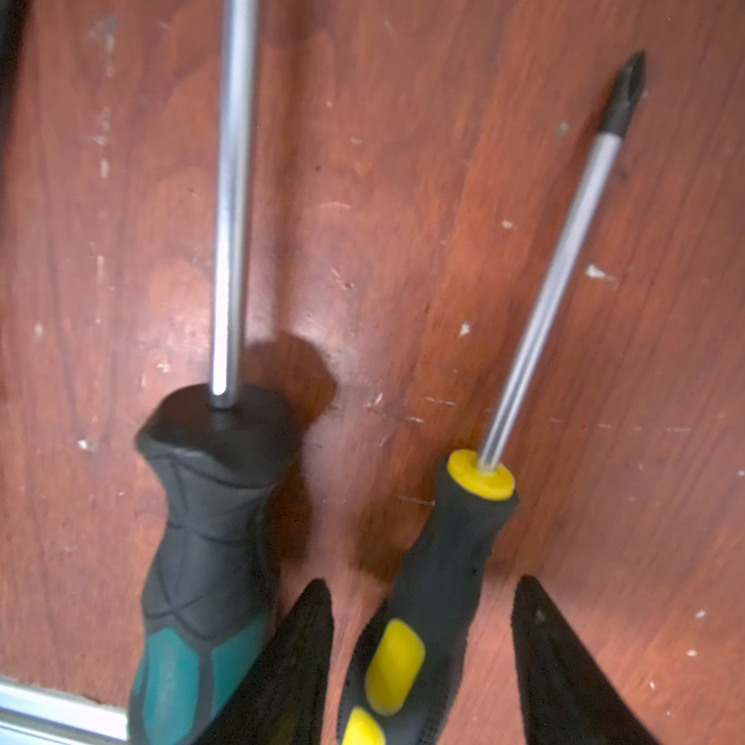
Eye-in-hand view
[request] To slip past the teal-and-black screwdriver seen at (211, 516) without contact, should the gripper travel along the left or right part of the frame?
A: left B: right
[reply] B
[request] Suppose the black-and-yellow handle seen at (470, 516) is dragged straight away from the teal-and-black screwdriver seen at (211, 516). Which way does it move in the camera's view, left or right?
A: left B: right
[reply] B
